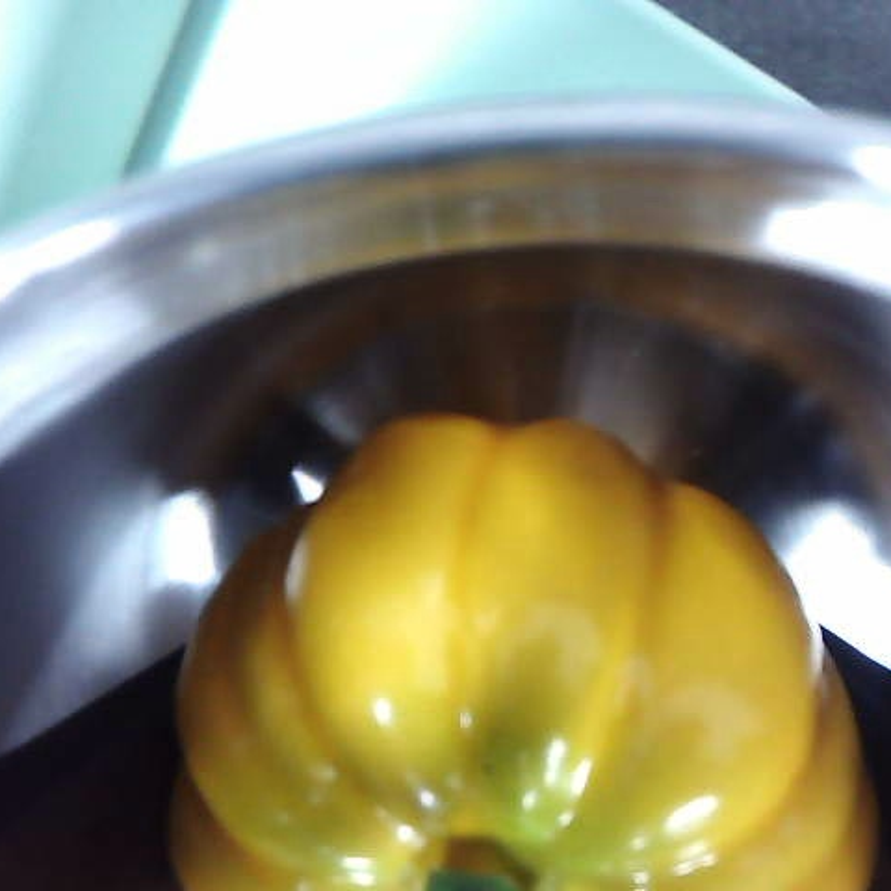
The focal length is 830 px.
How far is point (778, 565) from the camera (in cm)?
9.2
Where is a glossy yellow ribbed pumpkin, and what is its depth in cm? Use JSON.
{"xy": [522, 654], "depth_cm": 7.6}
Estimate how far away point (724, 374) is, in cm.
12.3
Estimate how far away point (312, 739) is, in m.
0.076
